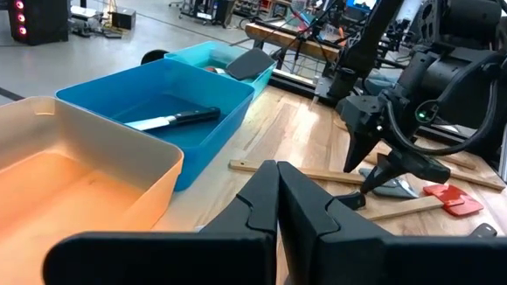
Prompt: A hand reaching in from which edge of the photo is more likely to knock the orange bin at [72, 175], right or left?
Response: left

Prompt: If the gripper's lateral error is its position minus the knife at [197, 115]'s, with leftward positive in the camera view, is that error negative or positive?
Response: negative

